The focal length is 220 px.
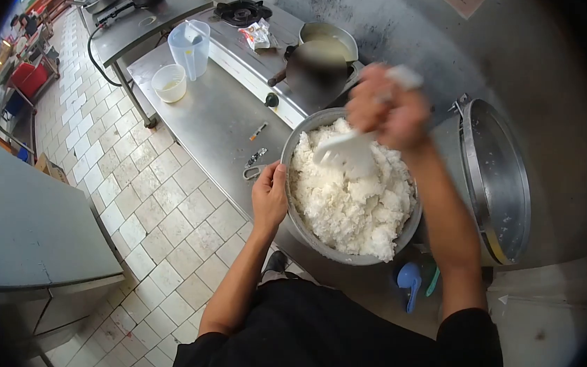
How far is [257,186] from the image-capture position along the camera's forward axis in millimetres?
380

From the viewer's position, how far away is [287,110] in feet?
2.04

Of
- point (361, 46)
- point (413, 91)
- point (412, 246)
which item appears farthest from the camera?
point (361, 46)

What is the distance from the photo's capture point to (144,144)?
1.33m

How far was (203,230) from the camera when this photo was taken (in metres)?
1.29

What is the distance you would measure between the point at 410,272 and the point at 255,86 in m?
0.80

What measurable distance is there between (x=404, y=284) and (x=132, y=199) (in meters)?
1.66

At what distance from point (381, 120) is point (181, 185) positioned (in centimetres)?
141.6

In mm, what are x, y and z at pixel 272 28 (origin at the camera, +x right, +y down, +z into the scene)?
(-84, -605, 678)

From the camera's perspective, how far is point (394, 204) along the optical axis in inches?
14.98

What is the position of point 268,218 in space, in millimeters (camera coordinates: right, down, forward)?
(-43, 60, 361)

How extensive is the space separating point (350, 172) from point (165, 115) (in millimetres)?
634

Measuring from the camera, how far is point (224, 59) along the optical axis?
61.7 cm

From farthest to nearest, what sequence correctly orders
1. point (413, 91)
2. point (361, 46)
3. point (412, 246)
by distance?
point (361, 46) > point (412, 246) > point (413, 91)

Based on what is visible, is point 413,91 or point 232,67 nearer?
point 413,91

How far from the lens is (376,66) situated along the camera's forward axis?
16.5 cm

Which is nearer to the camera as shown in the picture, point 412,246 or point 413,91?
point 413,91

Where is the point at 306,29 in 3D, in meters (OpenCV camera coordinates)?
(0.039, -0.506, 0.575)

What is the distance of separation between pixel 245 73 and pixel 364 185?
1.676ft

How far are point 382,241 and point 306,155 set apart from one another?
0.741 feet

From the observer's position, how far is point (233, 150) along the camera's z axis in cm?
63.0

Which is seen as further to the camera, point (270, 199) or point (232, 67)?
point (232, 67)

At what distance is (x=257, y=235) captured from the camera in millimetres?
366
